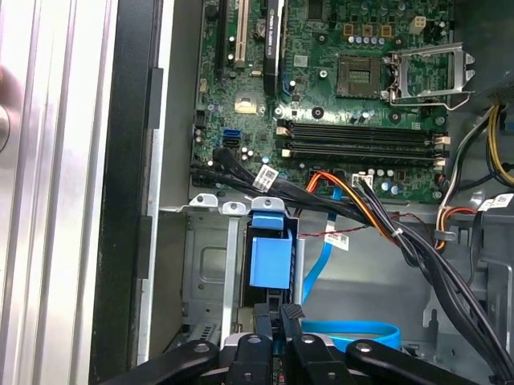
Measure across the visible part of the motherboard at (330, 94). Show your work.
Real span ≈ 23.2 cm
Edge pixels: (198, 86), (441, 101)
Span in the image = √((441 - 198)² + (101 - 86)²) = 243 px
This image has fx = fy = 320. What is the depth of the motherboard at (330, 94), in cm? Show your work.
Depth = focal length · real span / span in the image = 320 · 23.2 / 243 = 30.6 cm
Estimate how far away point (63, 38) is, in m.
0.345
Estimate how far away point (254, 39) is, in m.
0.314
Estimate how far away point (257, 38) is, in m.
0.314
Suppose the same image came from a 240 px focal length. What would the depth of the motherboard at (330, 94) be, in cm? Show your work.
Depth = focal length · real span / span in the image = 240 · 23.2 / 243 = 22.9 cm
